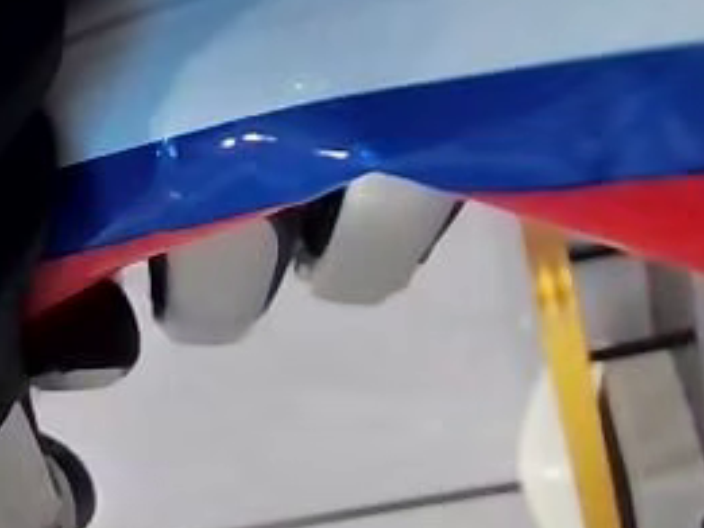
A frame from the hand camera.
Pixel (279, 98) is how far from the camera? Somewhere near 2.6 in.
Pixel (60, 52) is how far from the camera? Somewhere near 2.4 in.
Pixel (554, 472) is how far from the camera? Somewhere near 15.2 in.
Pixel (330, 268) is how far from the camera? Somewhere near 4.6 in.
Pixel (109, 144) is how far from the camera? Somewhere near 2.6 in.
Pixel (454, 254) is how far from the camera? Somewhere near 17.4 in.
